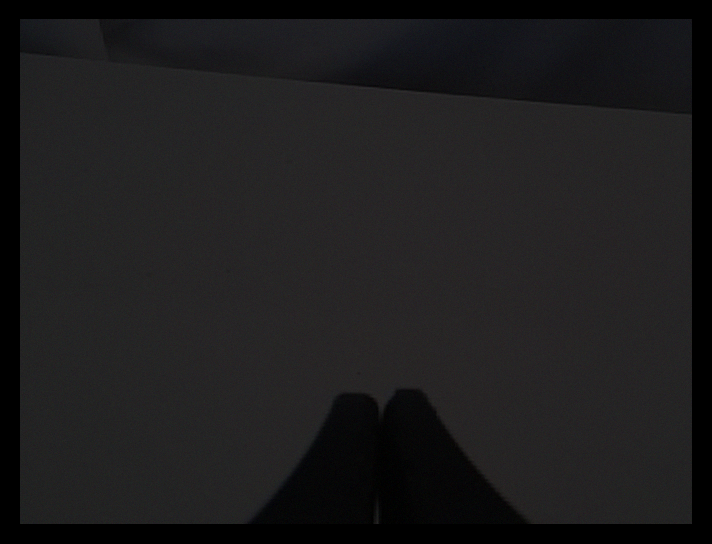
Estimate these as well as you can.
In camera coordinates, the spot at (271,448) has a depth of 35 centimeters.
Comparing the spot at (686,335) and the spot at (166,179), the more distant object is the spot at (166,179).
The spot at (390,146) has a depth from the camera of 59 centimeters.
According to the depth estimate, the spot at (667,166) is 58 centimeters from the camera.
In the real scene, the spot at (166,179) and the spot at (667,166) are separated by 35 centimeters, point to point.
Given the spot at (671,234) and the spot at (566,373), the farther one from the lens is the spot at (671,234).
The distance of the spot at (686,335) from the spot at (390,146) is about 26 centimeters.
